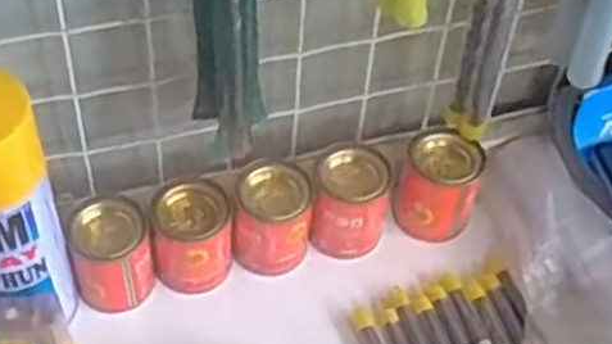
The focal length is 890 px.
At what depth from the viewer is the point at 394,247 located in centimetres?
68.1

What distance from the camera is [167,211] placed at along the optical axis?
0.604 m

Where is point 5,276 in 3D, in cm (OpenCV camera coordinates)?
(-18.6, 6.5, 53.4)

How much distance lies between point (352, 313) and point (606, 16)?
25.7 cm

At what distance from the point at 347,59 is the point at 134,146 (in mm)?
169

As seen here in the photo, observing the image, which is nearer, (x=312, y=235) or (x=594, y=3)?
(x=594, y=3)

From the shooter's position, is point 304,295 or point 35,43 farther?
point 304,295

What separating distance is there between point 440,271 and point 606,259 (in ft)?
0.370

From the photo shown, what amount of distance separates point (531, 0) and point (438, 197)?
0.173 meters

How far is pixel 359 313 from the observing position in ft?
2.056

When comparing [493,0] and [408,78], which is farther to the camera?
[408,78]

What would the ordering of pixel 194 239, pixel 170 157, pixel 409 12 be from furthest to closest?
1. pixel 170 157
2. pixel 194 239
3. pixel 409 12

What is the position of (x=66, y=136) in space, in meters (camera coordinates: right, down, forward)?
(-0.171, -0.025, 0.620)

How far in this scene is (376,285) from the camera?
0.651 metres

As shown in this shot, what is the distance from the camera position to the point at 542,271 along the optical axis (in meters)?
0.633

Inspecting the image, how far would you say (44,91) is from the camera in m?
0.585

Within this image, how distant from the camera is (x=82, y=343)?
0.608 meters

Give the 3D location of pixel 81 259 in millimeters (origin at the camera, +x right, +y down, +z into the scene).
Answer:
(-151, 59, 583)

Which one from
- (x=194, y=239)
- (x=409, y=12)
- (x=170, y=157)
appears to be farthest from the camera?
(x=170, y=157)

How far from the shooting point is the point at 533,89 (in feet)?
2.416

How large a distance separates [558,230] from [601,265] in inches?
1.51

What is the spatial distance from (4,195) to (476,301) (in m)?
0.338

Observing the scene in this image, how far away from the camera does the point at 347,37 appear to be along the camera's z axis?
637 mm
